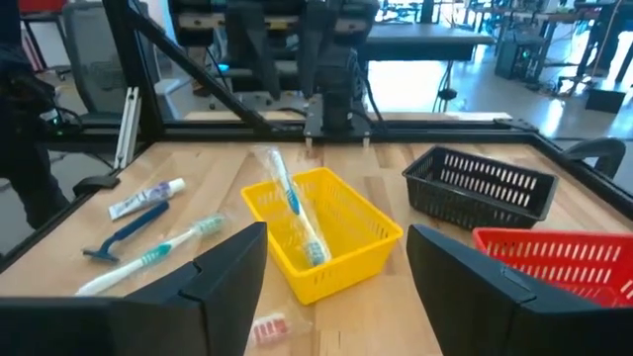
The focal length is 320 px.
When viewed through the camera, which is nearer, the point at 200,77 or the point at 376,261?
the point at 376,261

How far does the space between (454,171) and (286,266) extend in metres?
0.306

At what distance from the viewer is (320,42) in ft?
0.932

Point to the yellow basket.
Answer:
[346,248]

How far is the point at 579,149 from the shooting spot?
50.0 centimetres

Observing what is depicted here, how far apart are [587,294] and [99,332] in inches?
15.78

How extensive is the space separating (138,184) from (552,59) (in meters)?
4.871

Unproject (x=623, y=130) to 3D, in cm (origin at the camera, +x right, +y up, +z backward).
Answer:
(258.6, 41.7, -266.2)

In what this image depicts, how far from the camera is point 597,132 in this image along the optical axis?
2.636 meters

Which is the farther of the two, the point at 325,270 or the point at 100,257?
the point at 100,257

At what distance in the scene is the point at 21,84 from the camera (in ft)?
1.904

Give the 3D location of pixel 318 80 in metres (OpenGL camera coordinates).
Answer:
(0.009, 0.173, -0.560)

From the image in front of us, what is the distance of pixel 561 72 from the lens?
3845 mm

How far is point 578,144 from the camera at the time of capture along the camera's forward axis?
19.82 inches

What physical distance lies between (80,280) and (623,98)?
4.261 meters

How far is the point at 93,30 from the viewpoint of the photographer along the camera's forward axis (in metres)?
1.704

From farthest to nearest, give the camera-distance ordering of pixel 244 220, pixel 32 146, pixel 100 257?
pixel 32 146, pixel 244 220, pixel 100 257

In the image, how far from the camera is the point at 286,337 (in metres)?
0.270
